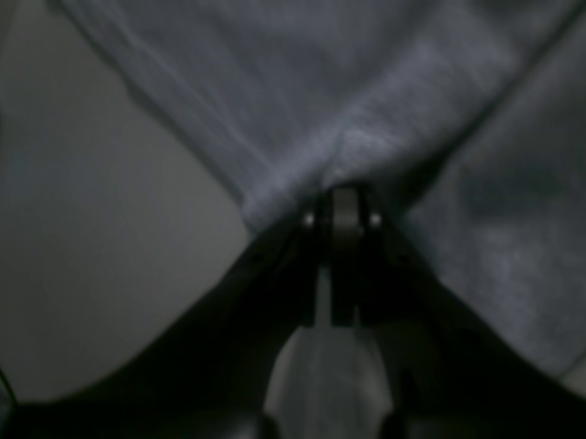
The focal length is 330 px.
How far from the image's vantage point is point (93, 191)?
26.9cm

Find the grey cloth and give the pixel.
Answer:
(368, 91)

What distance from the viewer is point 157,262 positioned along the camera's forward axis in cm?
23.2

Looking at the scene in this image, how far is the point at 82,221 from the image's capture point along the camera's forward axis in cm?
28.0

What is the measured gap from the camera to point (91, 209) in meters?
0.272

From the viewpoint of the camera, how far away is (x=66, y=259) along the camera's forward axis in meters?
0.296
